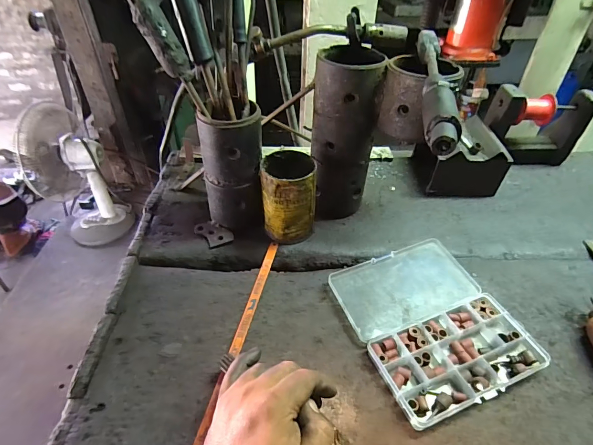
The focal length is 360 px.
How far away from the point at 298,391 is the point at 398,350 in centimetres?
15.7

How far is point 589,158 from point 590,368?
0.494m

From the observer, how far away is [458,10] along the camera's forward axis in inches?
30.91

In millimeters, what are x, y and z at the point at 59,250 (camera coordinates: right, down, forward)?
(-1118, 132, 1693)

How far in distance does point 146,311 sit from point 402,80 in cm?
40.7

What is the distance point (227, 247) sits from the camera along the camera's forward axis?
1.684 feet

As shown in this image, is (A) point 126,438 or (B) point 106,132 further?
(B) point 106,132

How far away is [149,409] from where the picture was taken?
14.00 inches

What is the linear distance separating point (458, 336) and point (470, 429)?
0.092m

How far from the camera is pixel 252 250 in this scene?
0.514 metres

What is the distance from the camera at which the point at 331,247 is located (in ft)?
1.699

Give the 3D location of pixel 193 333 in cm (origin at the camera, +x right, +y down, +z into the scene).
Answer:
(-12.3, 13.3, 42.7)

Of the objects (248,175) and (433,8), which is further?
(433,8)

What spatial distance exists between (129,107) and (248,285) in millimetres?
1602

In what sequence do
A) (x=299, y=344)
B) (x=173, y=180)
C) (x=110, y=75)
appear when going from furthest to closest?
(x=110, y=75) → (x=173, y=180) → (x=299, y=344)

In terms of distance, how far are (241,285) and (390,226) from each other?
9.55 inches

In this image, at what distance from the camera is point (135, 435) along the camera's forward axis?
341 millimetres

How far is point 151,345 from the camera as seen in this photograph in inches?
15.85

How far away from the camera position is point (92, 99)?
174.2cm

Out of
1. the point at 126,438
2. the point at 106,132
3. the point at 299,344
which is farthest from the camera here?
the point at 106,132

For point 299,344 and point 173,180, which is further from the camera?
point 173,180

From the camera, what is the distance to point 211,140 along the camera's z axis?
44.5cm

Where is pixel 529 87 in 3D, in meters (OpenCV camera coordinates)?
(0.691, -0.401, 1.063)
